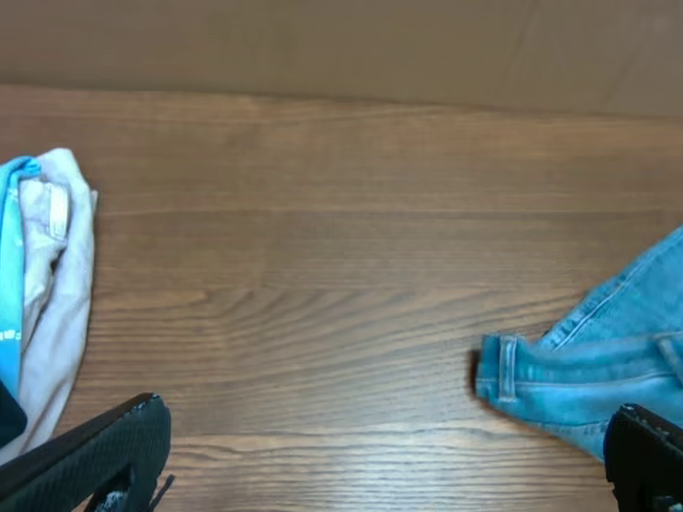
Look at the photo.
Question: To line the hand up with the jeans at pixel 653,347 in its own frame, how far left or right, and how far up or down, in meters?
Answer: Move the gripper 0.225 m right and 0.171 m down.

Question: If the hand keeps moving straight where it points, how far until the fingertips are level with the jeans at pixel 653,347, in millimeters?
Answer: About 250 mm.

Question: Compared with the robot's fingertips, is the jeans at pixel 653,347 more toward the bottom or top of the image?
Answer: The jeans at pixel 653,347 is nearer the top of the image than the robot's fingertips.

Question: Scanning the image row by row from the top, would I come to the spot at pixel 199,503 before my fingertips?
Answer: No.

